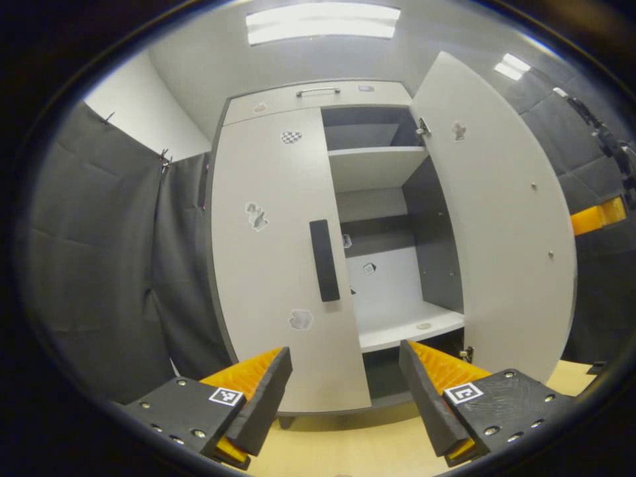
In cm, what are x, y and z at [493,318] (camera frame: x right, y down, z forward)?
(31.9, 17.1, 26.5)

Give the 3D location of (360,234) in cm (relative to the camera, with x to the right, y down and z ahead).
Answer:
(14.6, -1.5, 72.5)

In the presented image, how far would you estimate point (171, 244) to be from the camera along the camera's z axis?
0.979 m

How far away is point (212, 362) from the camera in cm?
89.0

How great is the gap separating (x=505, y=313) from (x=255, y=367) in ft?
1.257

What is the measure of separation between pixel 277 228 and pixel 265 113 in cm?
38.6

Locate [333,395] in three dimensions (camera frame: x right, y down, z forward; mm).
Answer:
(21, 393, 347)

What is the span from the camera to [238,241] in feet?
1.371

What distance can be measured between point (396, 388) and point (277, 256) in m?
0.526

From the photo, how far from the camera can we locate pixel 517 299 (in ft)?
0.684

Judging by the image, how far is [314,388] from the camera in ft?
1.163

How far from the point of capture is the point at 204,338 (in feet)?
2.988

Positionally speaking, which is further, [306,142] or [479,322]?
[306,142]

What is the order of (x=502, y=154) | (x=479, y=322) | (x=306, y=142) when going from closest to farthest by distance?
(x=502, y=154) < (x=479, y=322) < (x=306, y=142)

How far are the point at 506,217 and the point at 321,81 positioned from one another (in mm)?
669

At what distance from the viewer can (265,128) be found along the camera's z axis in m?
0.472

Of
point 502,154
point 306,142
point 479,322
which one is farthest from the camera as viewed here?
point 306,142

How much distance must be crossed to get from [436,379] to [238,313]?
402mm

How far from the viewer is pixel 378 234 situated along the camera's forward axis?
713 millimetres

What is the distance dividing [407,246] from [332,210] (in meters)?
0.406

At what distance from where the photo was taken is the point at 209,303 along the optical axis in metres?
0.962

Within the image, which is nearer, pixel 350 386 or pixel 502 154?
pixel 502 154

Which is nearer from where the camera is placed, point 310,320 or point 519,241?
point 519,241
